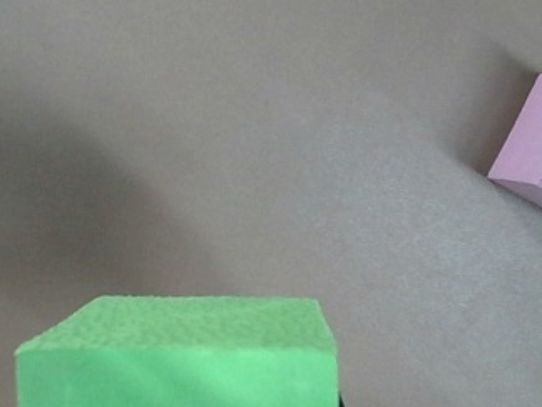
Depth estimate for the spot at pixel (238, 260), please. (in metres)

~0.33 m

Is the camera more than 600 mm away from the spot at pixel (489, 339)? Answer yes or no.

no

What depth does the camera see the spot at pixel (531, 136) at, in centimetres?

~30 cm

